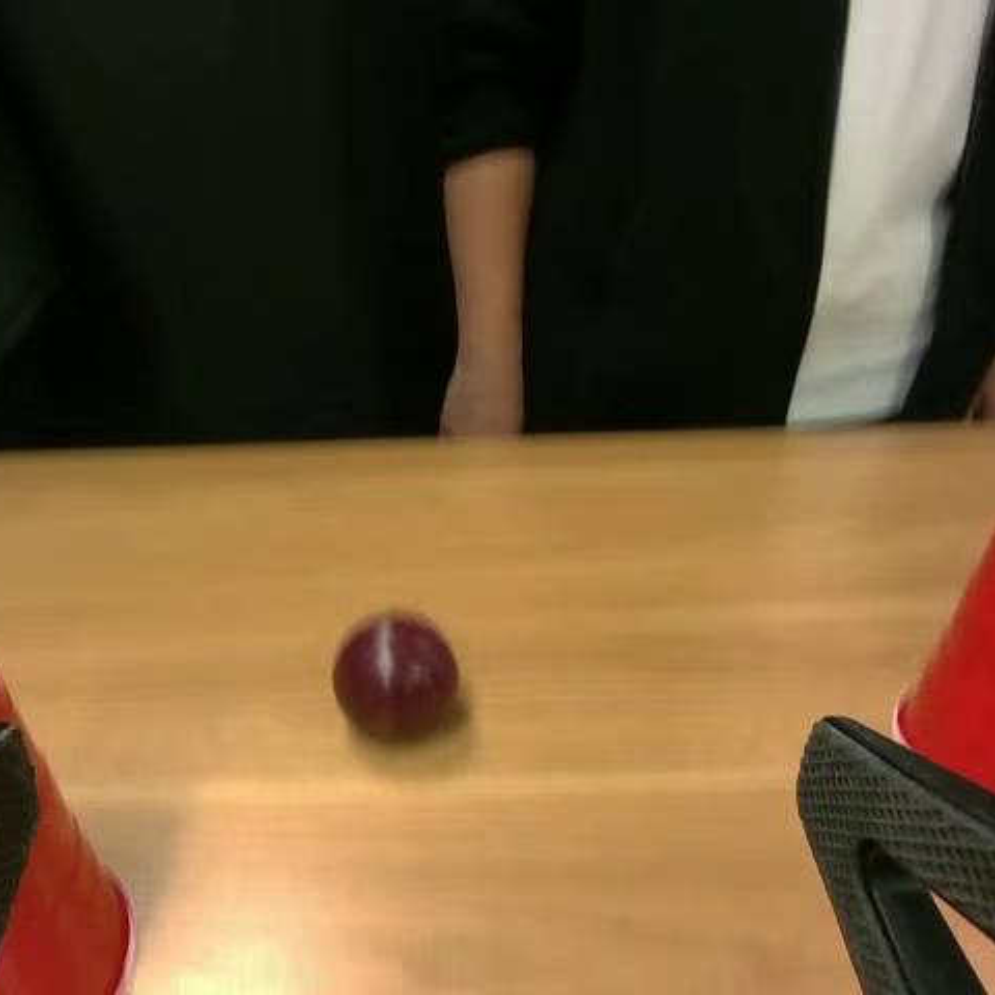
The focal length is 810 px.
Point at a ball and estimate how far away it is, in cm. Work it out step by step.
Position in the image: (396, 672)
Edge pixels: (340, 708), (453, 651)
Size in pixels = sqrt((453 - 340)^2 + (708 - 651)^2) = 127 px
Actual size ≈ 5.2 cm
Distance from the camera = focal length * actual size / size in pixels = 810 * 5.2 / 127 = 33.2 cm
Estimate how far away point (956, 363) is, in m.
0.66
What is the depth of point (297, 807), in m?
0.31
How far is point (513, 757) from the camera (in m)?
0.33
